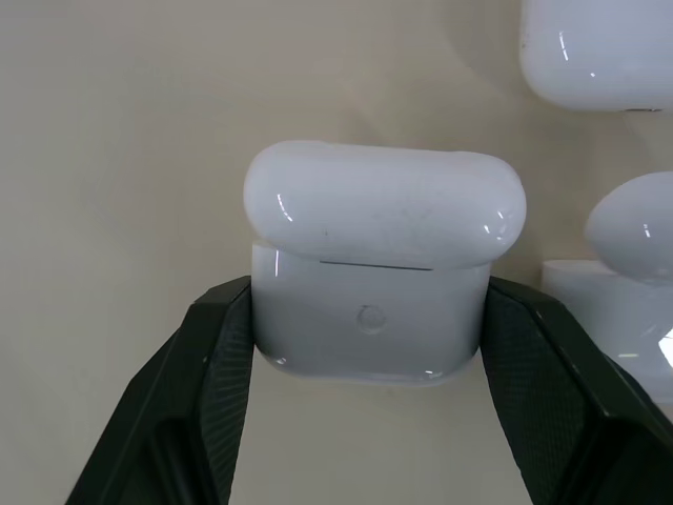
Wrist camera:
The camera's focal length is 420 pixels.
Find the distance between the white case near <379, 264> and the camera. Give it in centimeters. 7.9
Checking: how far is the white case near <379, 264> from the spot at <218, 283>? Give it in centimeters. 3.9
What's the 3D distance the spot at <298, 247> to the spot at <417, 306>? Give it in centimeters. 2.7
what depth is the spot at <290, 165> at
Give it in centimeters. 7.4
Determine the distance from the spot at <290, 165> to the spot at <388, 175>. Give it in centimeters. 1.7
